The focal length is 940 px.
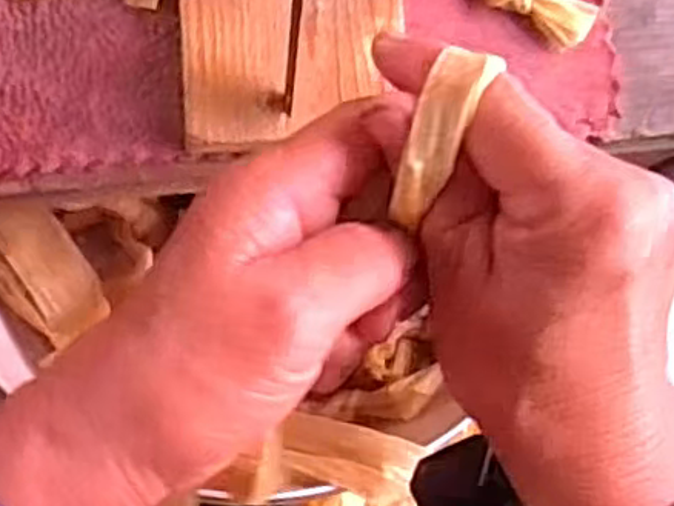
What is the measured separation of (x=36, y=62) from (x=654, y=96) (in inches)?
10.50

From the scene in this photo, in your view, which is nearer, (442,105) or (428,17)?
(442,105)

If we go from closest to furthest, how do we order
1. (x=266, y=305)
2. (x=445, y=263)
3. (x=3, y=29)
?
(x=266, y=305) → (x=445, y=263) → (x=3, y=29)

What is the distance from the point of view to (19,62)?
14.74 inches

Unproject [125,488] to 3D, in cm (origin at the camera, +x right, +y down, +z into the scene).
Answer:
(-5.3, 5.9, 23.5)

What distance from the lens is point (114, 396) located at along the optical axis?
0.734 ft

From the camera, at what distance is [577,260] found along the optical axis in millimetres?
235

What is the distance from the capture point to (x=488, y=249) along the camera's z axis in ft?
0.829

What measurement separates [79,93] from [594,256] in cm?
23.0

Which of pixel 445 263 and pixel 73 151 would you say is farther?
pixel 73 151

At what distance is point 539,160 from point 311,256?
62 mm

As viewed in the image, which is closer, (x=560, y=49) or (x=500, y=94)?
(x=500, y=94)

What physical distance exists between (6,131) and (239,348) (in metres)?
0.196

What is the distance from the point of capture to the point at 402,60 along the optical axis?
25.9 cm

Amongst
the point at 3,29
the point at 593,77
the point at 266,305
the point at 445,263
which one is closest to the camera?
the point at 266,305

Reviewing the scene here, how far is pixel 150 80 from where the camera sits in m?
0.383

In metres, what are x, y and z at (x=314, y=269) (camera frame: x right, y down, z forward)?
(-0.006, 0.004, 0.235)

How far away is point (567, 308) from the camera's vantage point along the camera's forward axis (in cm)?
24.2

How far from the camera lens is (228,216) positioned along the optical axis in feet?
0.779

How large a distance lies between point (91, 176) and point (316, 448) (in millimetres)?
158

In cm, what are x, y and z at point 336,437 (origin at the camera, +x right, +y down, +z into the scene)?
(0.0, 8.4, 43.1)

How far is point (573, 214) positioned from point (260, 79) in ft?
0.573

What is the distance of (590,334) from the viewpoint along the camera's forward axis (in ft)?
0.810
